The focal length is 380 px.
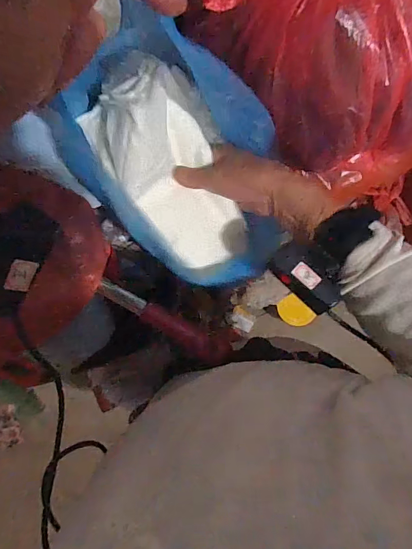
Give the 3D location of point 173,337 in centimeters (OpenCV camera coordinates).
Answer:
(-3.6, 7.1, 43.0)

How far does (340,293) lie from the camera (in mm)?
357

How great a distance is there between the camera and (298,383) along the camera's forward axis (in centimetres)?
30.7

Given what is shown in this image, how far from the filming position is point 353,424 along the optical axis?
9.43 inches

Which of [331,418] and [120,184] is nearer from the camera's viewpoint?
[331,418]

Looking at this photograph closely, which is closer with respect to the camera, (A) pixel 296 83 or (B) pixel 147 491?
(B) pixel 147 491

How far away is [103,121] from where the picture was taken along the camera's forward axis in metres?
0.363

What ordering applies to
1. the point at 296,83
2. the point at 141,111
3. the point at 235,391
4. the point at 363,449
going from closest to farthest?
the point at 363,449, the point at 235,391, the point at 141,111, the point at 296,83

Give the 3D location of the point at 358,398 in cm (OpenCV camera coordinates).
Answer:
(10.8, 8.8, 27.2)

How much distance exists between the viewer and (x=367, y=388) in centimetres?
28.9

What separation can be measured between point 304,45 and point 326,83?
3.8 centimetres

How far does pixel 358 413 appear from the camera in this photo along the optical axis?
0.823ft

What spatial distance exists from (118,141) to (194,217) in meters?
0.114

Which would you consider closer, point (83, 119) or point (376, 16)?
point (376, 16)

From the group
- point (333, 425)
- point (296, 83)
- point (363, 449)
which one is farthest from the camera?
point (296, 83)

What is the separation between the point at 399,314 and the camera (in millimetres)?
326

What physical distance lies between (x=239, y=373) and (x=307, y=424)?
0.096 meters

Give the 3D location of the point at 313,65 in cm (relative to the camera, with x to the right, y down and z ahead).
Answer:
(9.8, -19.1, 35.2)

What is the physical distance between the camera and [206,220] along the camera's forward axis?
1.428 ft

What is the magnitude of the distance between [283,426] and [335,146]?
0.286 m

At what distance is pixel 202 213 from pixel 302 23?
198mm

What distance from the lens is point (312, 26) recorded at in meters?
0.331

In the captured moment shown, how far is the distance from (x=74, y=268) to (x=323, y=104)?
296mm
